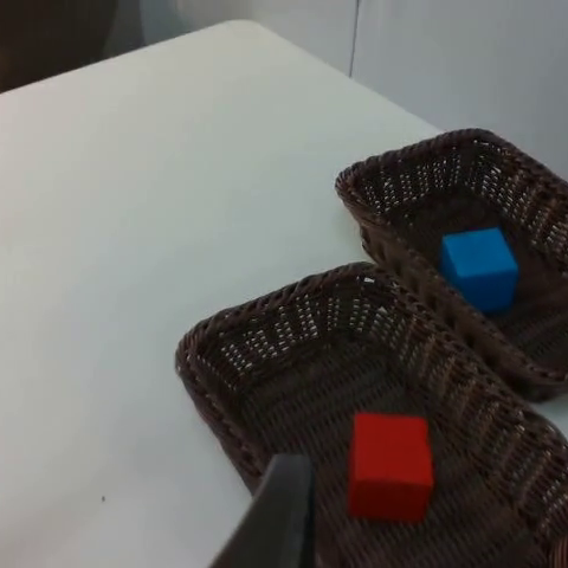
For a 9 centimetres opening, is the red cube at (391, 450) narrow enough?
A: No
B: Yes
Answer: B: Yes
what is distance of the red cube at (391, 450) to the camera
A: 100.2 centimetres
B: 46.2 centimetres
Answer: B: 46.2 centimetres
